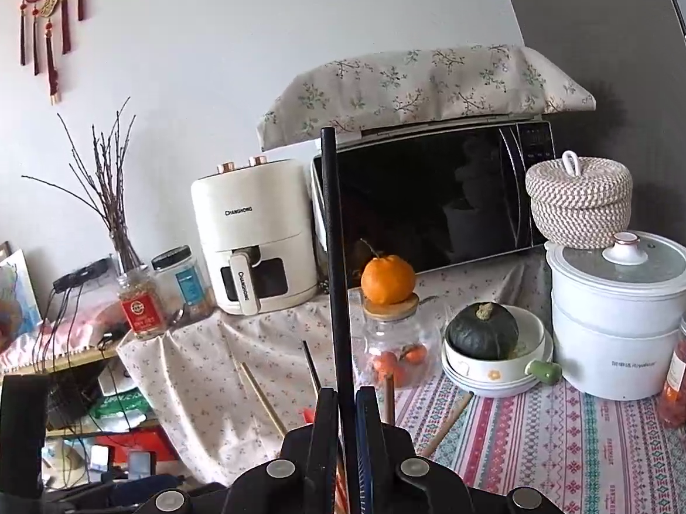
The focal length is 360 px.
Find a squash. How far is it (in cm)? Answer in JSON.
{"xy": [484, 331], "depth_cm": 46.3}
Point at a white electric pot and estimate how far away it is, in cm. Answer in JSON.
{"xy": [621, 299], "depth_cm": 31.8}
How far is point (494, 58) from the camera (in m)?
0.470
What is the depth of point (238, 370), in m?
0.733
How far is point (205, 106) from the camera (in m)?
0.767
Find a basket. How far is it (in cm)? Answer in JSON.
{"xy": [582, 199], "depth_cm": 36.8}
